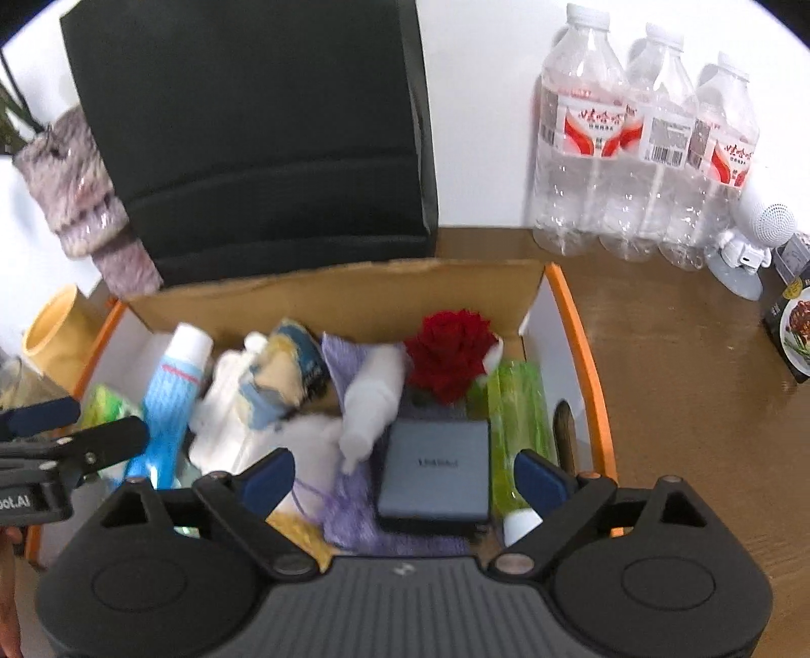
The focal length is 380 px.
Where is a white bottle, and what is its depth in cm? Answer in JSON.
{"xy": [372, 400], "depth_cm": 18.1}
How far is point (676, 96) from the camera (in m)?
0.179
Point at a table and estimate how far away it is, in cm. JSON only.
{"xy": [683, 404], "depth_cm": 21.4}
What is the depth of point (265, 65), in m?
0.148
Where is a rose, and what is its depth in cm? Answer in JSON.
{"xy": [450, 357], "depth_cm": 20.5}
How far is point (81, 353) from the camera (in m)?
0.267
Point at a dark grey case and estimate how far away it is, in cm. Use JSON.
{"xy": [436, 470], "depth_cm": 17.4}
